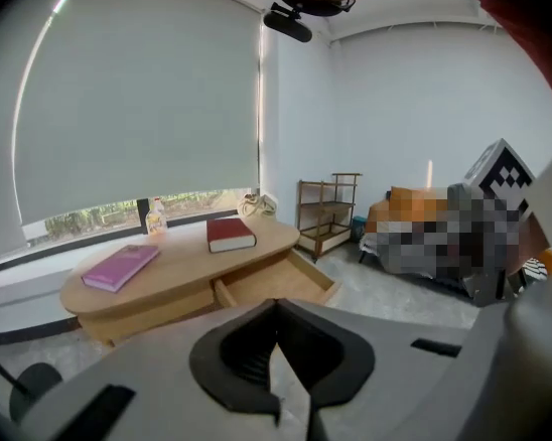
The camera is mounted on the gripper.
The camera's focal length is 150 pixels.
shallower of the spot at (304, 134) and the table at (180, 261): The table at (180, 261)
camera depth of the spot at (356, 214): 1.8 m
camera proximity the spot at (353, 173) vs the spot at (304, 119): The spot at (304, 119)
